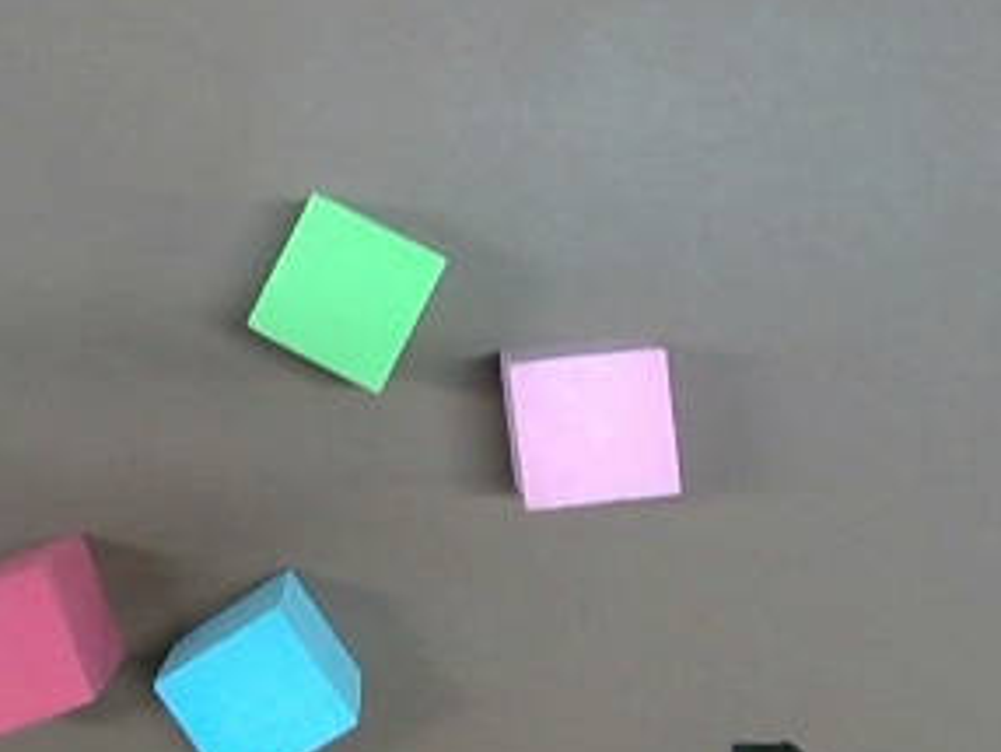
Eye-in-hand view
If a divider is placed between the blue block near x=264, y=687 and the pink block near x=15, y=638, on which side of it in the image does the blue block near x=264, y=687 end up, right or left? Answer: right
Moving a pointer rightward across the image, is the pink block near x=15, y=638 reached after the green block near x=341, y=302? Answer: no
